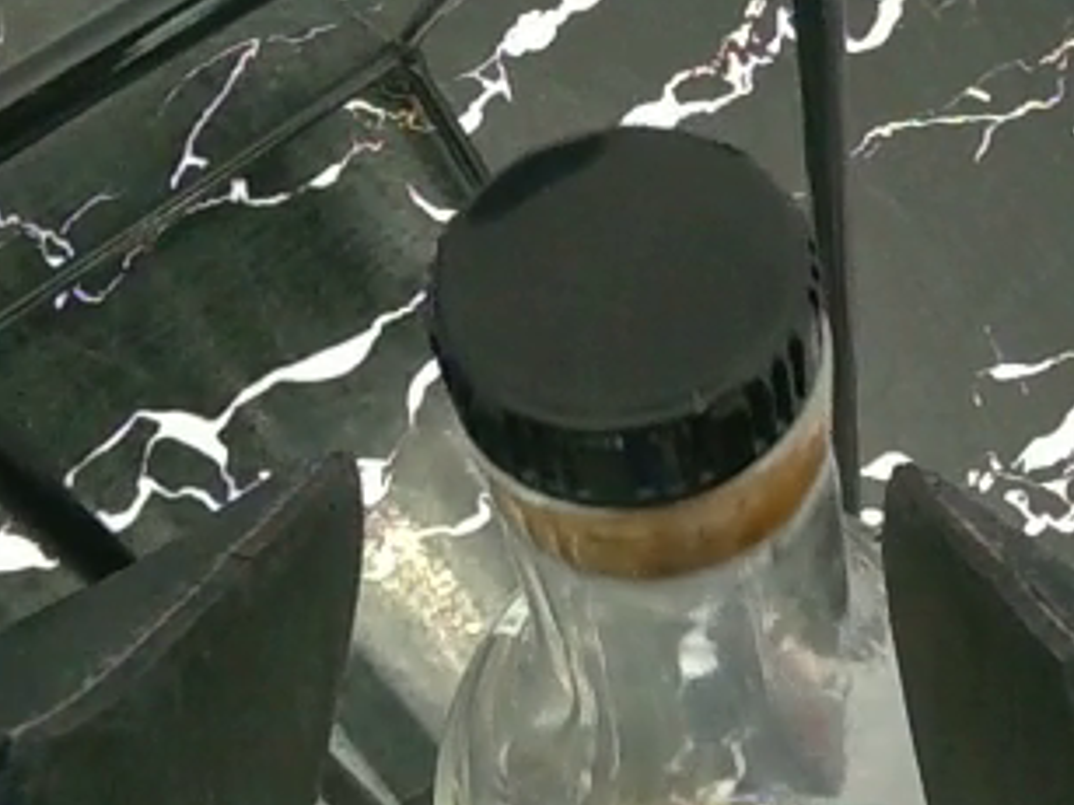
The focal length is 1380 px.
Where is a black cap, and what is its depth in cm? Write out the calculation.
Pixel: (627, 334)
Endpoints: (443, 369), (817, 267)
Size in the image = √((817 - 443)² + (369 - 267)²) = 388 px
Physical size ≈ 2.7 cm
Depth = focal length · physical size / size in the image = 1380 · 2.7 / 388 = 9.6 cm
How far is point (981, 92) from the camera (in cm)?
35.5
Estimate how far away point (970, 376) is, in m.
0.354
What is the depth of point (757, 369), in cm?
9.2
